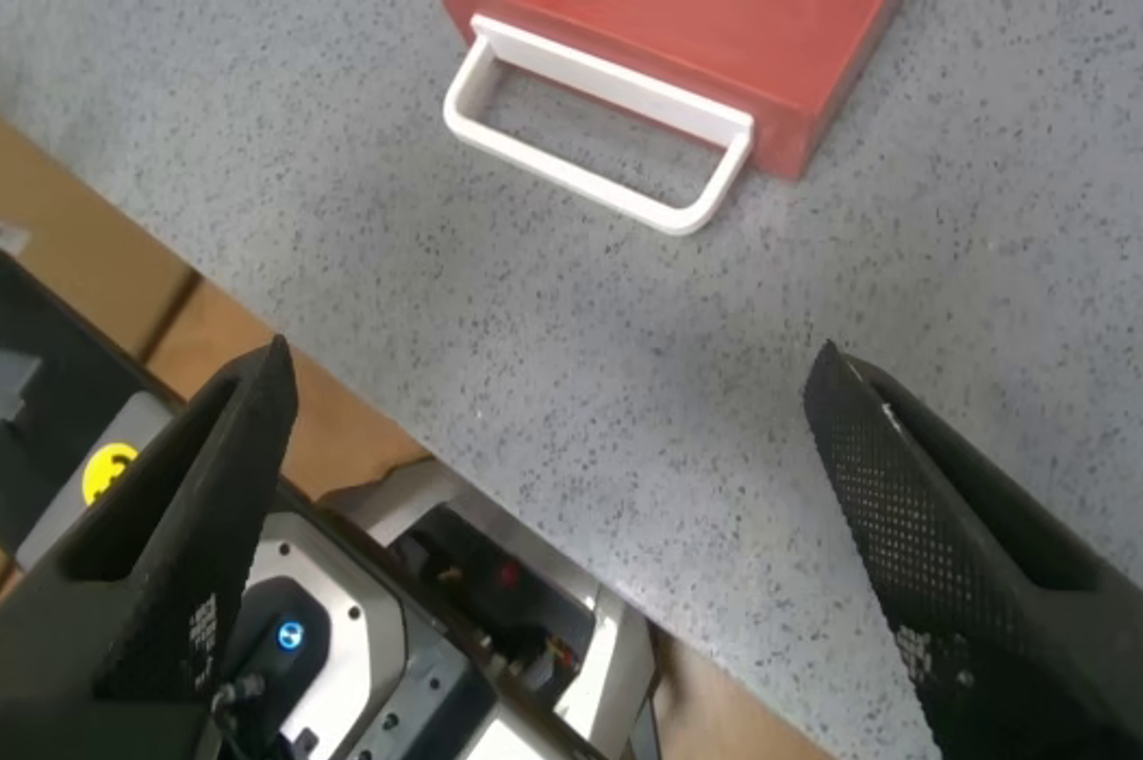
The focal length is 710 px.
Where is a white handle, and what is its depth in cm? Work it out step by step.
Pixel: (716, 122)
Edge pixels: (572, 188), (617, 66)
Size in pixels = √((617 - 572)² + (188 - 66)²) = 130 px
Physical size ≈ 5.7 cm
Depth = focal length · physical size / size in pixels = 710 · 5.7 / 130 = 31.1 cm
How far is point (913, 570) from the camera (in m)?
0.093
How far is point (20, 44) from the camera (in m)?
0.517
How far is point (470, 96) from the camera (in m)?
0.371
